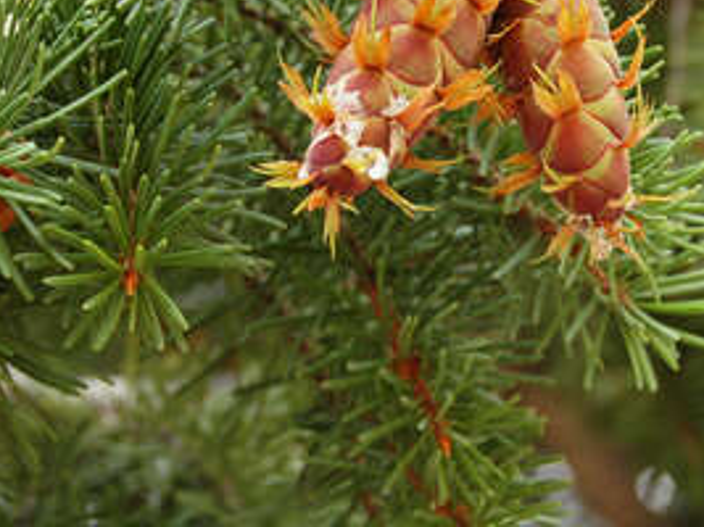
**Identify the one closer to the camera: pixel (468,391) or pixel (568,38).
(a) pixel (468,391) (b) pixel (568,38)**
b

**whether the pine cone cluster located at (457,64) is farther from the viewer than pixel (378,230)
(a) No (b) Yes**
a

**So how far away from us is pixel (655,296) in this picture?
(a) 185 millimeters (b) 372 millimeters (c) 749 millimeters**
b

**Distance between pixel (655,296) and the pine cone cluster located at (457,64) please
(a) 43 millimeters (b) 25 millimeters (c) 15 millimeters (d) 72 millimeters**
d

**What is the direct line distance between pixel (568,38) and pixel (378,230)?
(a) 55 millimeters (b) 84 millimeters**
b

